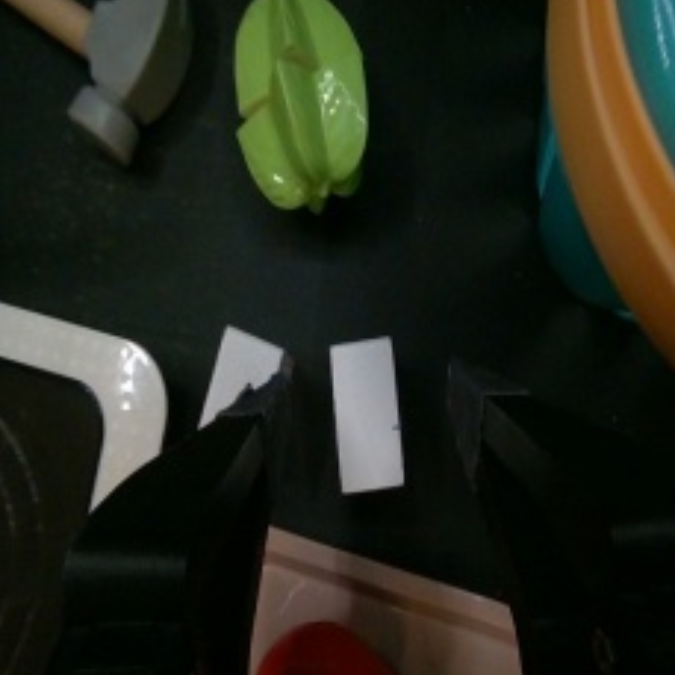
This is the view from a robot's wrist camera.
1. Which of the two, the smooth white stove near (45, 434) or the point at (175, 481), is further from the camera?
The smooth white stove near (45, 434) is deeper.
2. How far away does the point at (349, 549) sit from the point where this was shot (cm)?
That's 16.3cm.
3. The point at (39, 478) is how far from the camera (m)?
Maybe 0.159m.
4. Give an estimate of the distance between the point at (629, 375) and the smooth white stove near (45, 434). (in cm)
About 20.5cm.
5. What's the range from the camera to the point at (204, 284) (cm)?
17.8cm.
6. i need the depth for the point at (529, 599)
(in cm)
I'd estimate 10.2cm.
